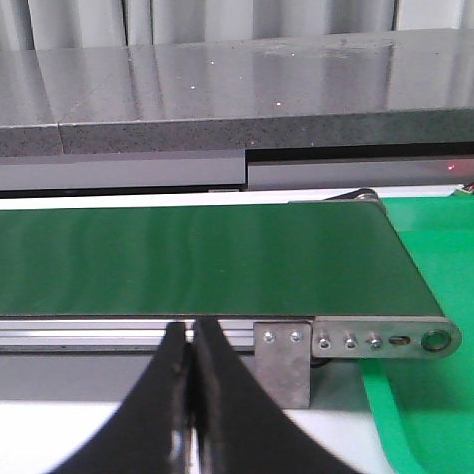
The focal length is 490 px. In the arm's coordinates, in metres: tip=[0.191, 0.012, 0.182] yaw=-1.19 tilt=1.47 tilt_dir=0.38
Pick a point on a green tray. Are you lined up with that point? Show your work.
Green tray: at (441, 411)
Spot straight below the gripper: below the image
Gap right in the image: about 0.144 m
Gap up in the image: about 0.133 m
Image right, in the arm's axes = (cos(yaw), sin(yaw)) = (cos(-1.19), sin(-1.19)) = (0.372, -0.928)
Image up, in the arm's axes = (-sin(yaw), cos(yaw)) = (0.928, 0.372)
Move = gap right * image right + gap up * image up = 0.144 * (0.372, -0.928) + 0.133 * (0.928, 0.372) = (0.177, -0.084) m
Goal = tip + move = (0.191, 0.012) + (0.177, -0.084) = (0.368, -0.072) m
Distance to move = sqrt(0.177^2 + (-0.084)^2) = 0.196 m
Lined up (within 0.02 m)? 0.196 >= 0.02, so no
